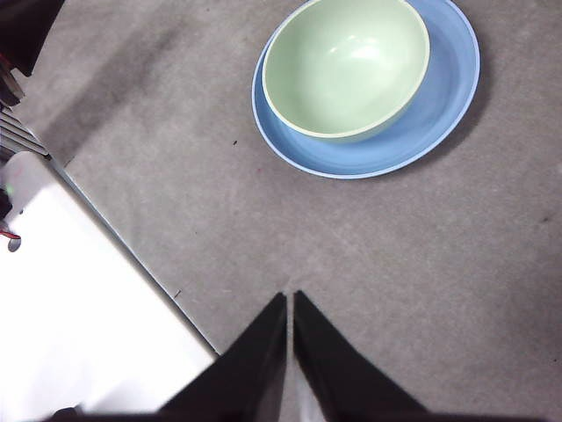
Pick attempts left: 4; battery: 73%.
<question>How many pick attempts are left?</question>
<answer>There are 4 pick attempts left.</answer>
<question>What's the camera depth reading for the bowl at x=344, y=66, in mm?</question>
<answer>Its depth is about 380 mm.</answer>
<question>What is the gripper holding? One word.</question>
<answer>Nothing</answer>
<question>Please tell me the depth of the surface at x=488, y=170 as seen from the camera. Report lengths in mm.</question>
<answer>It's about 318 mm away.</answer>
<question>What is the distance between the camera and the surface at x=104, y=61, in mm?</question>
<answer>491 mm or so.</answer>
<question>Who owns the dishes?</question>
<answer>The photo can't show who owns them.</answer>
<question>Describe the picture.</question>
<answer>A pale green bowl sits on a blue plate on a grey surface, with a white object at the left and dark gripper fingers at the bottom.</answer>
